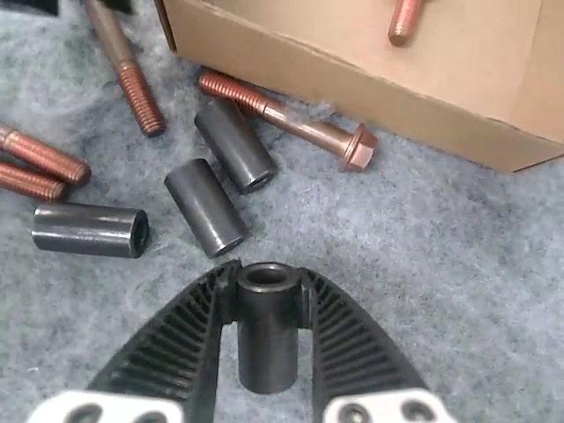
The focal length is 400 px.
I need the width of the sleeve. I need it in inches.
Something like 0.7 in.

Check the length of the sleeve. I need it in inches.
About 1.5 in, I think.

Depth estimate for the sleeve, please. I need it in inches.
Maybe 4.6 in.

